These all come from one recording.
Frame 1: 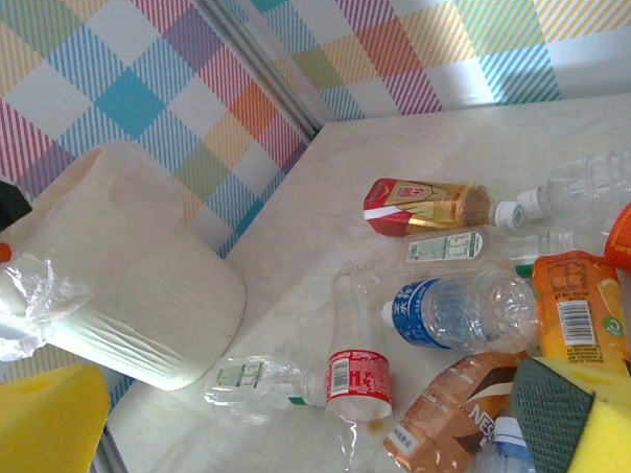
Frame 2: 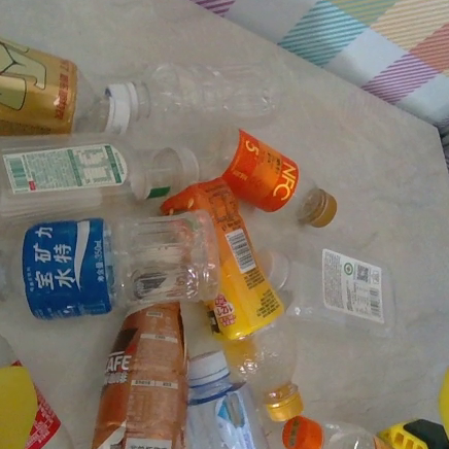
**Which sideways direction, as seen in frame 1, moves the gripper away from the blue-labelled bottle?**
Left

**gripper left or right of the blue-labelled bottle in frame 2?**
Right

